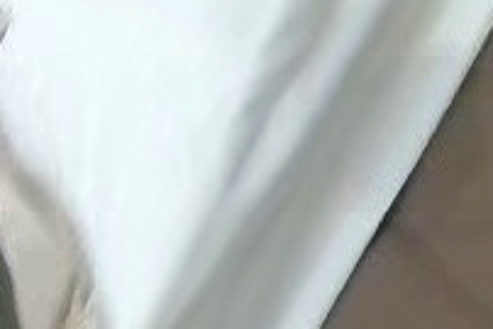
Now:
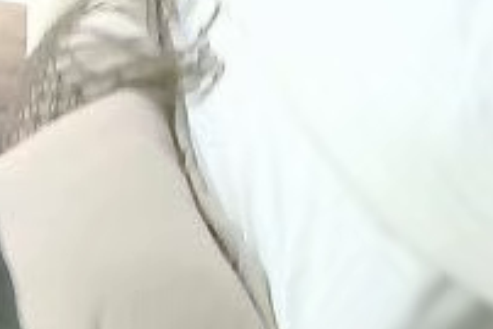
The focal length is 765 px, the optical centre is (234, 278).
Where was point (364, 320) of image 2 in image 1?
[158, 238]
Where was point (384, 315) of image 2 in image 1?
[175, 230]
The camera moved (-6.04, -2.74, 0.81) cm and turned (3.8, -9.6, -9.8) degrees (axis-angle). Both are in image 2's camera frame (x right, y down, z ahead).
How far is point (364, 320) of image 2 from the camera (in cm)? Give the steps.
Same point in image 1: (158, 238)
Lens distortion: small
Corrected for the turn = (158, 238) rotated by (-3.8, 9.6, 9.8) degrees = (290, 287)
Disparity in x = 290 - 364 = -74 px
Pixels from centre = 290 - 234 = 56 px
Depth = (focal length * move right - pixels from centre * move ahead) / disparity = (765 * (-6.04) - 56 * 0.81) / (-74) = (-4620.6 - 45.36) / (-74) = -4665.96 / (-74) = 63.1 cm
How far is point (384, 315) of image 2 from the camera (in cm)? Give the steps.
Same point in image 1: (175, 230)
Lens distortion: small
Corrected for the turn = (175, 230) rotated by (-3.8, 9.6, 9.8) degrees = (308, 282)
Disparity in x = 308 - 384 = -76 px
Pixels from centre = 308 - 234 = 74 px
Depth = (focal length * move right - pixels from centre * move ahead) / disparity = (765 * (-6.04) - 74 * 0.81) / (-76) = (-4620.6 - 59.94) / (-76) = -4680.54 / (-76) = 61.6 cm
